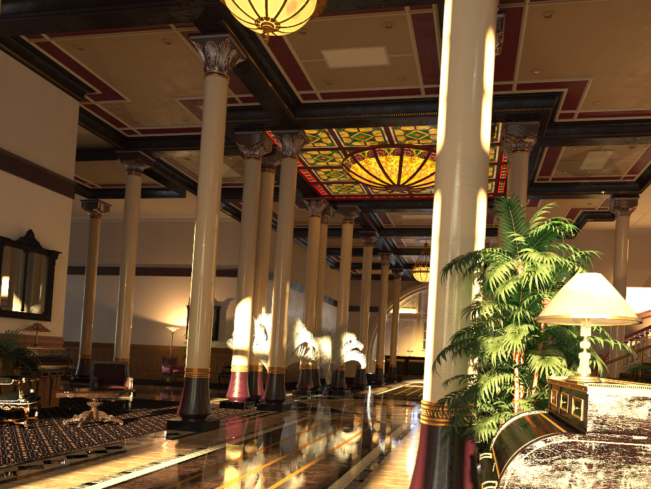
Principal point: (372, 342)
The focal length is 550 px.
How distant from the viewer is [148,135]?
13010mm

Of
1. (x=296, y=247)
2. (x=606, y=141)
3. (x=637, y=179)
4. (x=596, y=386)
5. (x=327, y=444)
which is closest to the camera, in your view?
(x=596, y=386)

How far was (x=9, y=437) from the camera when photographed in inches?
273

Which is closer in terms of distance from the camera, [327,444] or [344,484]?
[344,484]

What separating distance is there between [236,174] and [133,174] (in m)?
3.10

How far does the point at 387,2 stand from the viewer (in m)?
7.34

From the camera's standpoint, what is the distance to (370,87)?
10.3m

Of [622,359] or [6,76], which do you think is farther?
[622,359]

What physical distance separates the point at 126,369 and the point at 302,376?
6.38 metres

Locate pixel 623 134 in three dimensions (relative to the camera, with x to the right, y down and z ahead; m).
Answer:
(5.11, -4.25, 11.24)

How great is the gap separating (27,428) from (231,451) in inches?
128

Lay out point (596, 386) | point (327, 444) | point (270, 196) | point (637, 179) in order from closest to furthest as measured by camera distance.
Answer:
point (596, 386) < point (327, 444) < point (270, 196) < point (637, 179)

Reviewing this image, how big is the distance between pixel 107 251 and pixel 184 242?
130 inches

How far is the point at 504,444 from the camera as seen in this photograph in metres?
2.09

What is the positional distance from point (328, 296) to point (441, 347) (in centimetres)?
2624

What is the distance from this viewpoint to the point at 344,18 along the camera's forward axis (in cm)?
816

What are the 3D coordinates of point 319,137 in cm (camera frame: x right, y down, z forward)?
(-121, -471, 1270)

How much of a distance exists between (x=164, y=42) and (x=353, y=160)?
17.7 ft

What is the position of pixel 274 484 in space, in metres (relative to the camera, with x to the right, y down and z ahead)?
(-0.83, 1.28, 5.00)

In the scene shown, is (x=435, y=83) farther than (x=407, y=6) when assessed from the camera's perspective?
Yes

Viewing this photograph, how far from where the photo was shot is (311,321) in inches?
649

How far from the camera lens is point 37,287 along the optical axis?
9.85 m

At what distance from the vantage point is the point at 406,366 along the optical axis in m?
30.0
